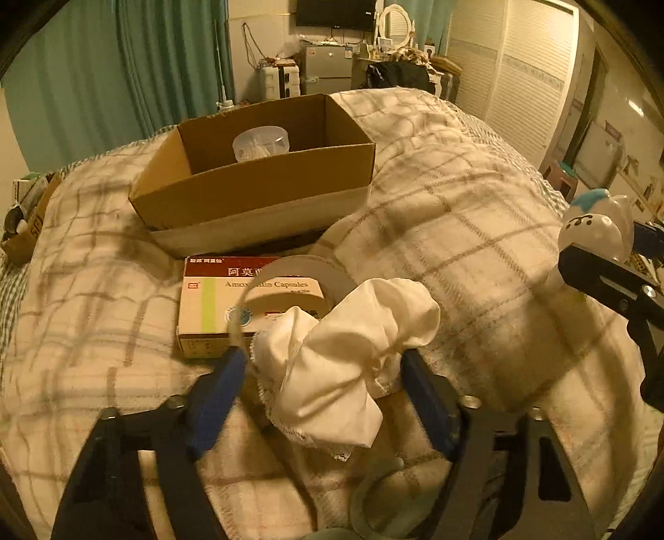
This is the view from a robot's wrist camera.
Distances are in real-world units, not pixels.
distance from the point at (135, 214) to the point at (418, 304) ... 12 inches
the point at (135, 214) distance to camera ... 9 inches
the point at (317, 214) range from camera ... 9 inches
dist the point at (487, 396) to the point at (317, 214) ... 8 inches
the point at (114, 219) camera range ... 9 inches
